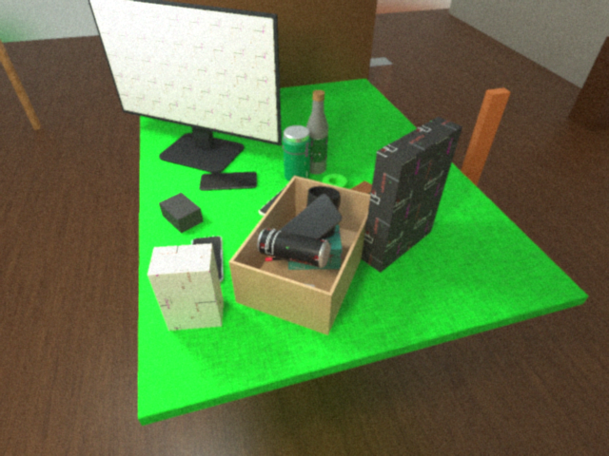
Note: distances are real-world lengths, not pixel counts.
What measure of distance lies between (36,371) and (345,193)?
1.410 metres

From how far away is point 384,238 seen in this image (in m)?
0.823

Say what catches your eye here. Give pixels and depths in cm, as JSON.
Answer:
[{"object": "box", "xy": [186, 286], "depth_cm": 69.5}, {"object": "monitor", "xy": [195, 73], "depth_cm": 106.7}]

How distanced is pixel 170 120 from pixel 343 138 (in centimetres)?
54.0

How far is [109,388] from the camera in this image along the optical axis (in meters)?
1.486

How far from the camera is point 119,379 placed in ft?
4.955

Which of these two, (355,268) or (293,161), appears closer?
(355,268)

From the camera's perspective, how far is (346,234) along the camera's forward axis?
97.5 cm

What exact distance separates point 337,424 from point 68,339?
1117 millimetres

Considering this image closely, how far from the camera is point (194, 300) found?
72.2 centimetres

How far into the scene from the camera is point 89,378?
1.512 m

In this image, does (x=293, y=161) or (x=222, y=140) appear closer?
(x=293, y=161)

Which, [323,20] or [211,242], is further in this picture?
[323,20]

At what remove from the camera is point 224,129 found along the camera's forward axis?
1151 mm

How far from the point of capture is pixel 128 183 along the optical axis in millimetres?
2424

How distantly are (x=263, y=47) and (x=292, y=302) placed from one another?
60.4cm

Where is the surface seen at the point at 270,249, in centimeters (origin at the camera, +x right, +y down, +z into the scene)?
(-6.5, 4.1, 77.4)

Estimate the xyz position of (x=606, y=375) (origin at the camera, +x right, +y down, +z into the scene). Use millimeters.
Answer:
(1147, 562, 1537)
